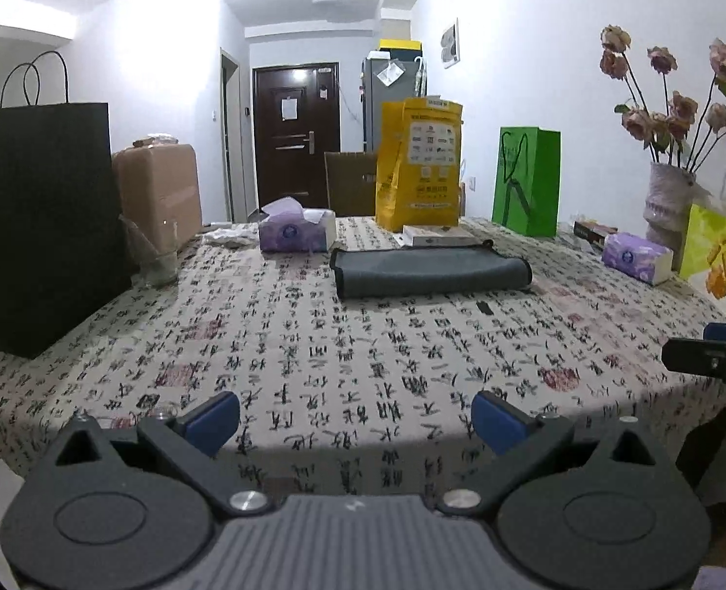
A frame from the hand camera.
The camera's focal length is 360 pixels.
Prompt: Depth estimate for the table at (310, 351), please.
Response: Roughly 14.4 inches

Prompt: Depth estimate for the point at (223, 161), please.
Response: Roughly 132.8 inches

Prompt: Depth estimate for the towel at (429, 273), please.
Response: Roughly 19.9 inches

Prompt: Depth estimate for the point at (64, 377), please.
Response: Roughly 11.7 inches

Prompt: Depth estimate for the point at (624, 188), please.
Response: Roughly 34.1 inches

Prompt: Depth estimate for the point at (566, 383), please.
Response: Roughly 11.8 inches

